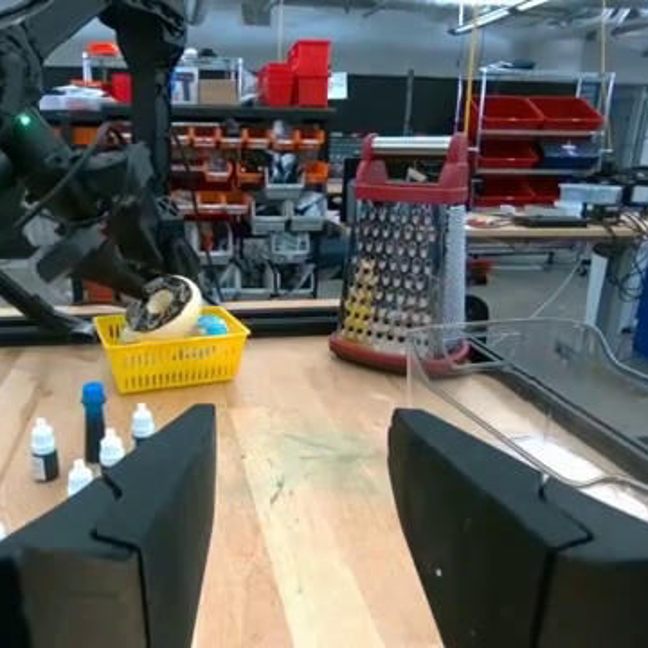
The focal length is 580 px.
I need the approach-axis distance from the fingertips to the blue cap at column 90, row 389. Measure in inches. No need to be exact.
12 in forward.
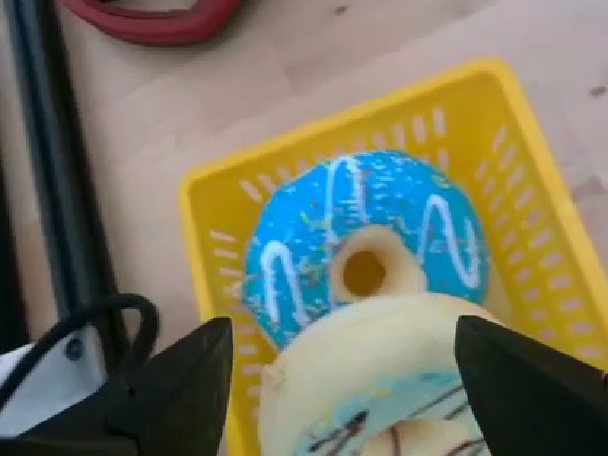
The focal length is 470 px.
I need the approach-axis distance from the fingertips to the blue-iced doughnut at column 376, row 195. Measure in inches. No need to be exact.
2 in forward.
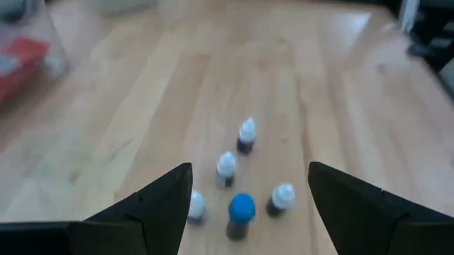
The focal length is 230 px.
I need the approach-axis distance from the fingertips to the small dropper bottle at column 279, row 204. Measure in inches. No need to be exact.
3 in forward.
